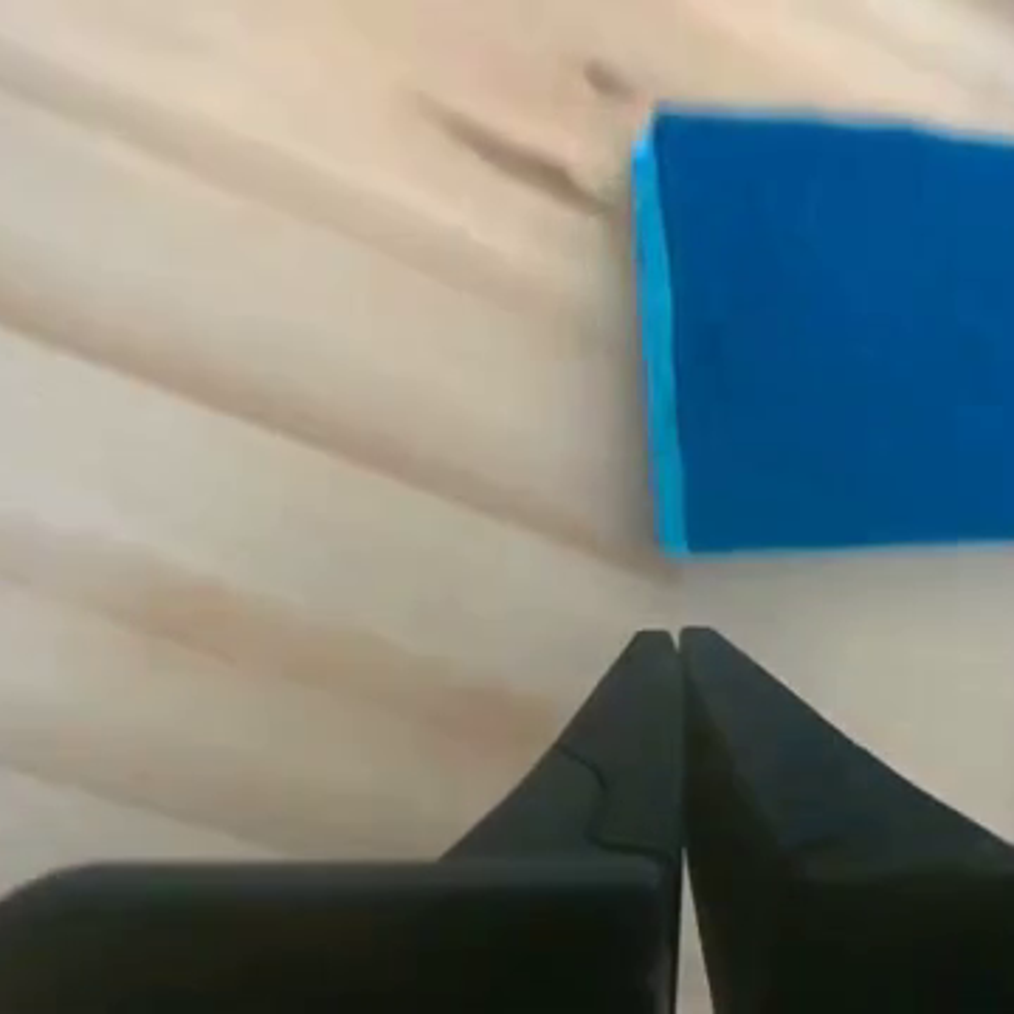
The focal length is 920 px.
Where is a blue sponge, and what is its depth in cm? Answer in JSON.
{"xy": [959, 333], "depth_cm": 14.0}
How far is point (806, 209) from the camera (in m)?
0.14
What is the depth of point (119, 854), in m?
0.11
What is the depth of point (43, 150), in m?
0.12
